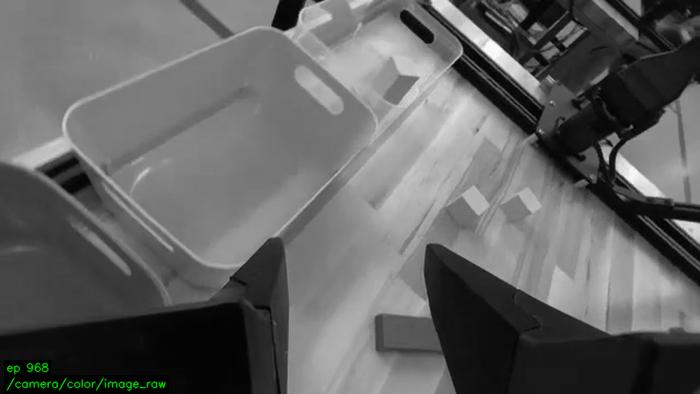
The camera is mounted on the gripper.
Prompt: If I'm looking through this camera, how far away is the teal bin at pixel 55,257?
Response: 22.6 cm.

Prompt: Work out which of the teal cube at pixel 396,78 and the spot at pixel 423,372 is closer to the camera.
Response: The spot at pixel 423,372.

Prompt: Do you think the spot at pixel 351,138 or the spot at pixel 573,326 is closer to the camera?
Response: The spot at pixel 573,326.

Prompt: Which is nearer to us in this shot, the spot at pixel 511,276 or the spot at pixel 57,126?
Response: The spot at pixel 511,276.

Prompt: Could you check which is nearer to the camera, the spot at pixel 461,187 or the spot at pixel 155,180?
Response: The spot at pixel 155,180.

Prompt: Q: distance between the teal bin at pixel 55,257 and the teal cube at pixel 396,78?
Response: 33.8 cm.

